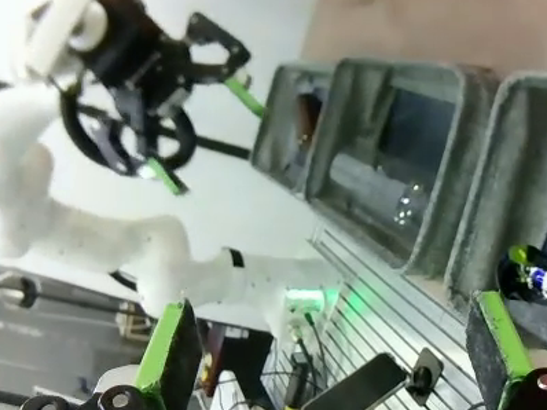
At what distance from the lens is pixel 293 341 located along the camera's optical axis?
3.353 feet

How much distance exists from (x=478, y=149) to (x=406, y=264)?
134 millimetres

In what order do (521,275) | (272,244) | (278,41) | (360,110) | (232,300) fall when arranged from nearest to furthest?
(521,275)
(360,110)
(232,300)
(278,41)
(272,244)

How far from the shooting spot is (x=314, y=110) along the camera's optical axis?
35.18 inches

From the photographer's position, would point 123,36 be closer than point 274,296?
Yes

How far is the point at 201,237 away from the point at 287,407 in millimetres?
759

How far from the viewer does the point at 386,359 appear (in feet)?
2.38

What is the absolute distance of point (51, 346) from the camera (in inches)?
132.22

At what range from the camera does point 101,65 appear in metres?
0.40

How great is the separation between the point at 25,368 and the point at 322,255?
2.92m

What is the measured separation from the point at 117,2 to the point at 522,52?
422mm

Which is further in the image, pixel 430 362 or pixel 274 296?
pixel 274 296

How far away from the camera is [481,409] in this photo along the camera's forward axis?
612 mm

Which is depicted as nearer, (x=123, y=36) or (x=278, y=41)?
(x=123, y=36)

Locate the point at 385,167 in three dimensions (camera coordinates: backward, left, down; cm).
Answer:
(-60.6, -13.8, -4.6)

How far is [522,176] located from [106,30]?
1.283ft

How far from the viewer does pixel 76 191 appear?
1.49 m

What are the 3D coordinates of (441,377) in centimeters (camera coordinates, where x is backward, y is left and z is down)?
(-70.2, -24.9, 26.6)

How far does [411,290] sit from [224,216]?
90.1cm

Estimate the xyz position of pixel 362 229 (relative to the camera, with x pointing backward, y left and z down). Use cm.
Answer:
(-61.3, -10.9, 3.0)

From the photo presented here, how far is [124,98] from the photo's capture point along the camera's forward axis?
0.42 m

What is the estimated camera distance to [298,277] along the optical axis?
1.02 meters

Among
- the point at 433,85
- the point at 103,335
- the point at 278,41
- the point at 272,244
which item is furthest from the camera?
the point at 103,335
